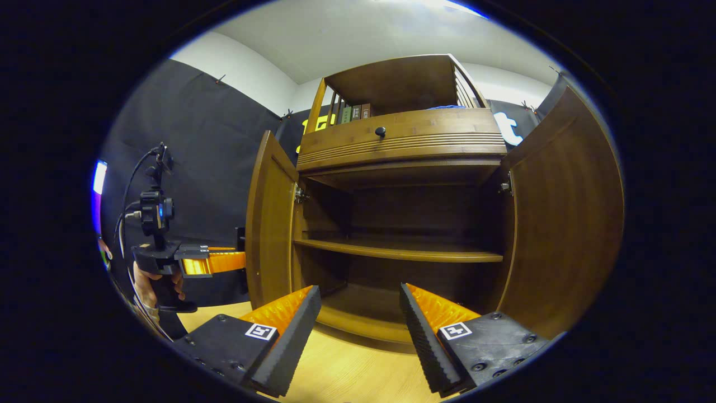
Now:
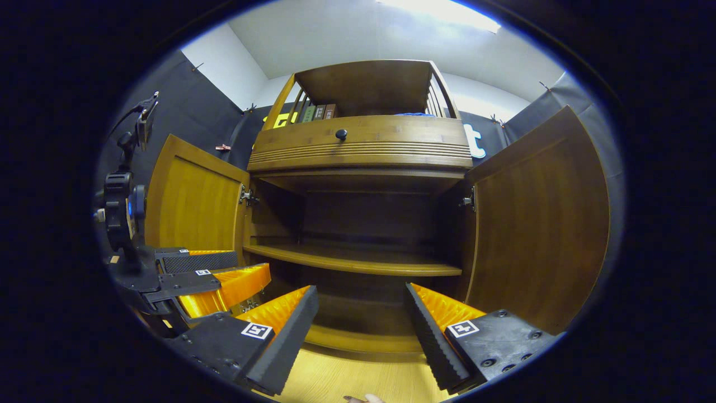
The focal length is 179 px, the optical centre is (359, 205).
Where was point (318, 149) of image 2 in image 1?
[361, 147]
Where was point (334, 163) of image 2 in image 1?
[377, 158]
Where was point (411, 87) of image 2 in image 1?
[438, 80]
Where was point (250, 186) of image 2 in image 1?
[300, 184]
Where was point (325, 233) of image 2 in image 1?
[374, 227]
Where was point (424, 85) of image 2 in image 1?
[450, 77]
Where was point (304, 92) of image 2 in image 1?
[337, 94]
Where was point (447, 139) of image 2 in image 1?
[480, 128]
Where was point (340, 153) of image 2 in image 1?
[381, 148]
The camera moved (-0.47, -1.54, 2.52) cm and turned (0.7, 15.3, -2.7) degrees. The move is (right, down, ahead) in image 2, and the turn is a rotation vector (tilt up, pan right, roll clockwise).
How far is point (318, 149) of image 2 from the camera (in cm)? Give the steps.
In image 1: (361, 147)
Lens distortion: too large to triangulate
Depth by eye ~ 39.4 cm
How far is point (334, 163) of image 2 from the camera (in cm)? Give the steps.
In image 1: (377, 158)
Lens distortion: too large to triangulate
Depth by eye ~ 37.8 cm
